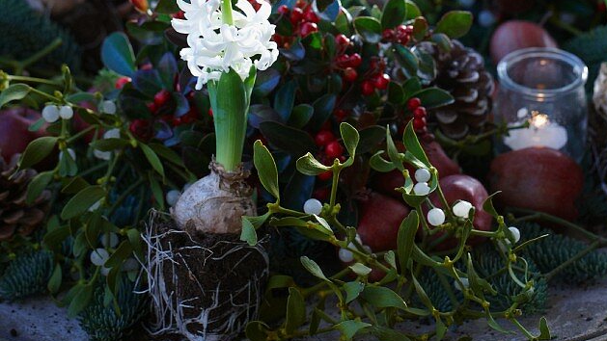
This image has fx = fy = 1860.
camera range to the mistletoe sprig at (392, 275): 1.2 meters
estimated 3D distance, the mistletoe sprig at (392, 275) to the glass tealight holder at (541, 100): 0.2 meters
